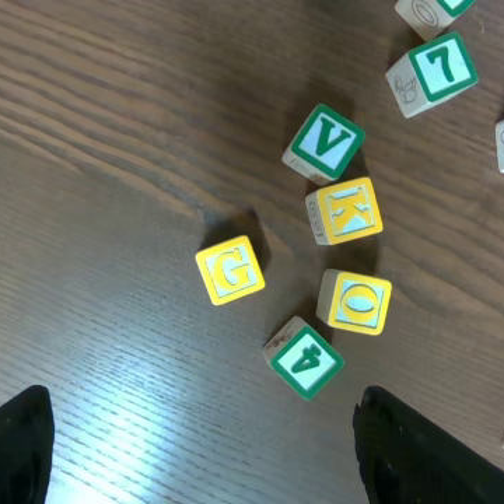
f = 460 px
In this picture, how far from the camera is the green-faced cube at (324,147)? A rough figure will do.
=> Roughly 238 millimeters.
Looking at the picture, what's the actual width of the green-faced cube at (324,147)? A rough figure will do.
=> Roughly 30 millimeters.
